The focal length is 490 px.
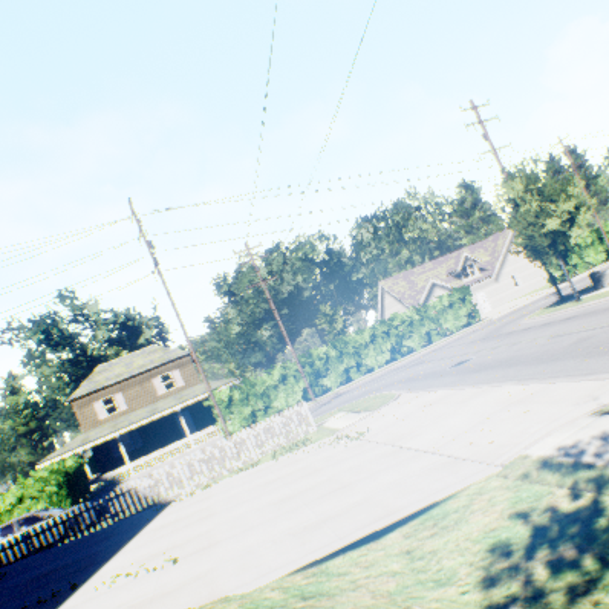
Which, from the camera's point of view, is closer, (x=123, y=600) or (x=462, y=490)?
(x=462, y=490)

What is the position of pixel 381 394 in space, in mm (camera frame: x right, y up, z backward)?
(3408, -3908, -20680)

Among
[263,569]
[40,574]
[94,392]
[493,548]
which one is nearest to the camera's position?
[493,548]

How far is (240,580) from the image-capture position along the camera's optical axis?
6237mm

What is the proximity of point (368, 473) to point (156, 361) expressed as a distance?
3975cm

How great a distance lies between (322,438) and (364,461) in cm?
650

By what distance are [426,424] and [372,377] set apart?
2151 cm

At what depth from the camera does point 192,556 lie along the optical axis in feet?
26.9

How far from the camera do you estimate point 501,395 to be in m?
10.8

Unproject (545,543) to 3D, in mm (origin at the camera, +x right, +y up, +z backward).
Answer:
(2326, -2317, -4375)

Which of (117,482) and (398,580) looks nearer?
(398,580)

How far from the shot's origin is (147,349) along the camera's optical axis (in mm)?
48364

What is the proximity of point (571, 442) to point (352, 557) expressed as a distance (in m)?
3.27

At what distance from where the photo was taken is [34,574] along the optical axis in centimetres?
1150

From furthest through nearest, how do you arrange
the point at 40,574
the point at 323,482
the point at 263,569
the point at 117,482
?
the point at 117,482 → the point at 40,574 → the point at 323,482 → the point at 263,569

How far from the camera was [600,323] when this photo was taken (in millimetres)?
14212

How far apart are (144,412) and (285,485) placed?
116ft

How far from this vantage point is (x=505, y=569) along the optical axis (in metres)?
4.28

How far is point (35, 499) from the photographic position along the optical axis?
30657 mm

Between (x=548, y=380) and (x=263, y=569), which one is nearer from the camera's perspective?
(x=263, y=569)

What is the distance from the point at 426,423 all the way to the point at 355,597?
7414 millimetres

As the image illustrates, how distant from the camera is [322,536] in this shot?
672 cm

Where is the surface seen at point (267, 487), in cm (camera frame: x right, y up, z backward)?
(-82, -436, -1162)
